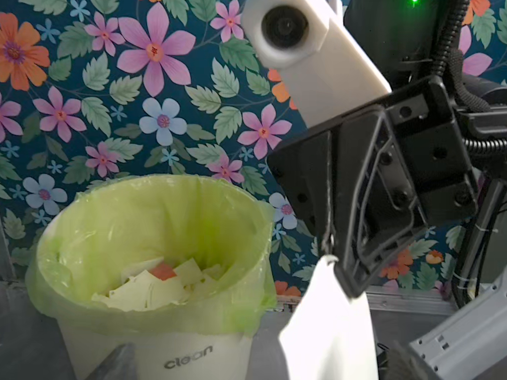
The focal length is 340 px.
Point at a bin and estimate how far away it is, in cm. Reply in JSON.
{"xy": [179, 218], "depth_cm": 53.7}
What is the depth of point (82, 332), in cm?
31.8
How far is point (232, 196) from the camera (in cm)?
48.5
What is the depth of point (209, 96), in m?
0.615
